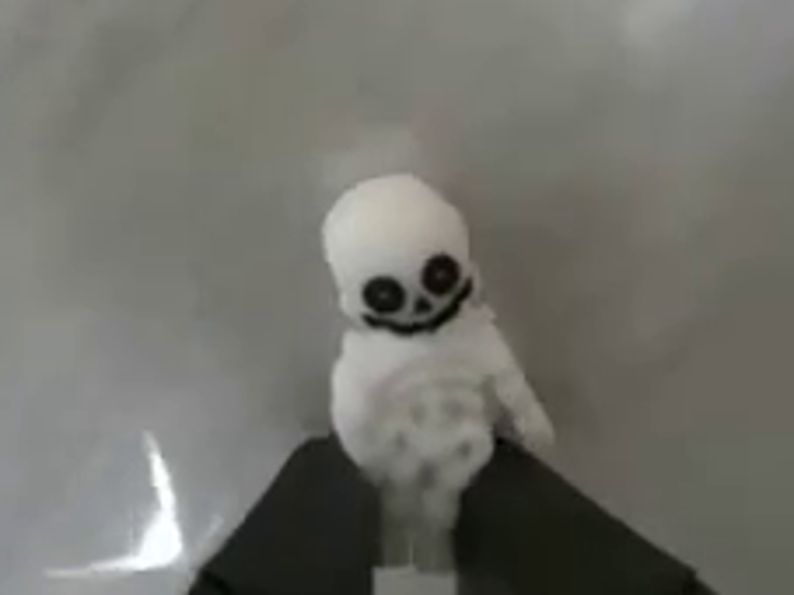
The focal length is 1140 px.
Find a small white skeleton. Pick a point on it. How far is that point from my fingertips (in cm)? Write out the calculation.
Where the fingertips would meet: pixel (417, 484), depth ≈ 11.0 cm
Small white skeleton: pixel (428, 383), depth ≈ 9.1 cm
Forward = object depth - fingertip depth = 9.1 - 11.0 = -1.9 cm
Right of the fingertips ≈ -0.1 cm
Down from the fingertips ≈ -1.1 cm
Distance = sqrt(forward^2 + right^2 + down^2) = sqrt((-1.9)^2 + (-0.1)^2 + (-1.1)^2) = 2.2 cm
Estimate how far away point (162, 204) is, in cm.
9.6
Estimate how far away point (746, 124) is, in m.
0.094
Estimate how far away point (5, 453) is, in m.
0.105
